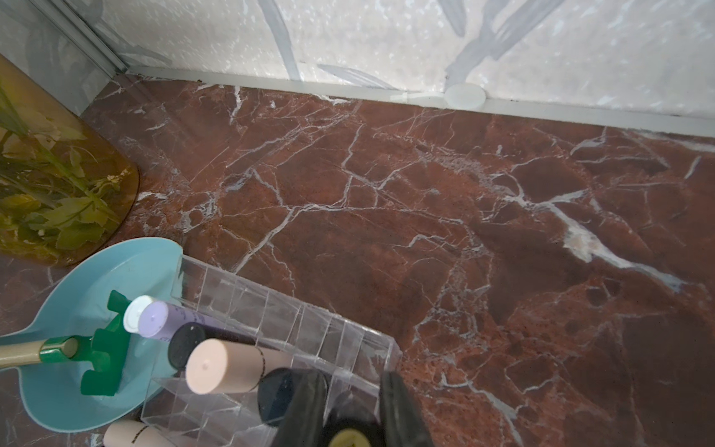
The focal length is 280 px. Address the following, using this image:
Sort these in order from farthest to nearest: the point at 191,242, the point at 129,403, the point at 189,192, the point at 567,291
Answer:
the point at 189,192 > the point at 191,242 > the point at 129,403 > the point at 567,291

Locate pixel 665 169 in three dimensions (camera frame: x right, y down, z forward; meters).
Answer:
(0.222, -0.036, 0.210)

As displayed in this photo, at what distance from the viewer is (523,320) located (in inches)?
7.49

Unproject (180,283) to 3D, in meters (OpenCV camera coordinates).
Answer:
(-0.165, 0.052, 0.258)

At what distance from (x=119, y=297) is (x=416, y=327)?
0.25 meters

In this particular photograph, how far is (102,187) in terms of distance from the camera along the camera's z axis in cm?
30.1

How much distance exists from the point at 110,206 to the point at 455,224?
359 millimetres

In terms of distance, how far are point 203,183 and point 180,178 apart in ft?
0.12

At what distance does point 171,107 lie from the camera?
0.39 m

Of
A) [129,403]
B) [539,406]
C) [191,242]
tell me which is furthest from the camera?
[191,242]

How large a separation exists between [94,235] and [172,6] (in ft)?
0.93

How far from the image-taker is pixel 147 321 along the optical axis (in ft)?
0.45

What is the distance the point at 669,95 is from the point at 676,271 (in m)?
0.15

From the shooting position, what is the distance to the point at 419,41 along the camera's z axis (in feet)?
0.91

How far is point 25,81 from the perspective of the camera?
24.1 centimetres

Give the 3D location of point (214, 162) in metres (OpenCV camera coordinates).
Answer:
(-0.165, -0.066, 0.321)

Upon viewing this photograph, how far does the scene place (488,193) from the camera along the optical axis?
23.2cm

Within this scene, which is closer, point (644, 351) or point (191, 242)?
point (644, 351)

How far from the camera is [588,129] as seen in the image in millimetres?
236

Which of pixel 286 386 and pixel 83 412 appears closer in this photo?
pixel 286 386

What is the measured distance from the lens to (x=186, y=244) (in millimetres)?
279

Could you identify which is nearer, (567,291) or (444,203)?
(567,291)

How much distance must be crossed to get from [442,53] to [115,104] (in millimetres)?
482
